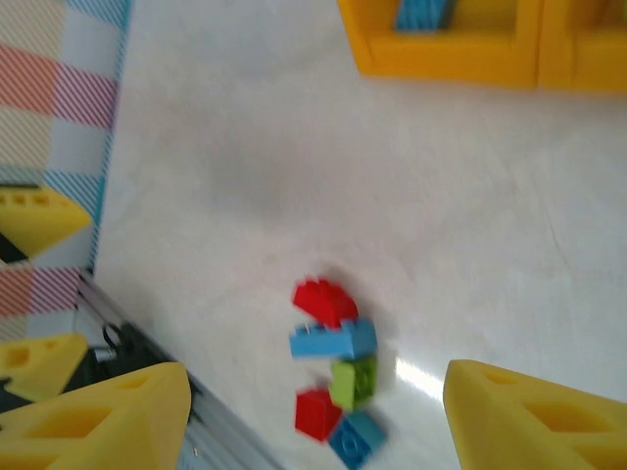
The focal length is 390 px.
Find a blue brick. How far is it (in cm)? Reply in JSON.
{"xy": [418, 15], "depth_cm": 25.6}
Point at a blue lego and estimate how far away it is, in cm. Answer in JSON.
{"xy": [354, 340], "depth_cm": 27.6}
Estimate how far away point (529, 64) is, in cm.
19.5
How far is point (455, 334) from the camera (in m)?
0.257
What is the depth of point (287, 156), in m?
0.366
